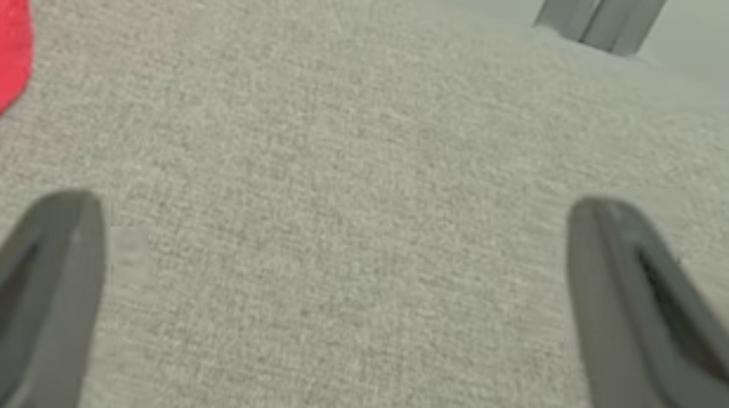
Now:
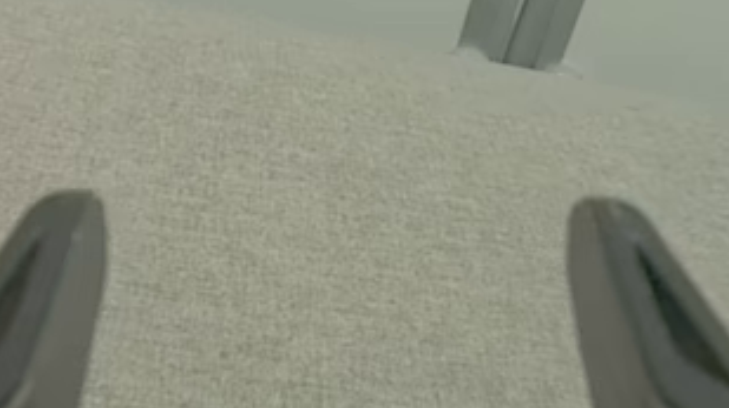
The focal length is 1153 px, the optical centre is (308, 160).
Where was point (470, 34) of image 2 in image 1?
[551, 7]
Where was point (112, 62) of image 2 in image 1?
out of view
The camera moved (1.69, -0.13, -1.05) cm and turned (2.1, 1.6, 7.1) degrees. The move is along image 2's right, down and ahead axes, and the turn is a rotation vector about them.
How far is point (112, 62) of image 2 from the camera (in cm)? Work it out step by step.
Match in image 1: out of view, so can't triangulate
Depth by eye ≈ 39.1 cm
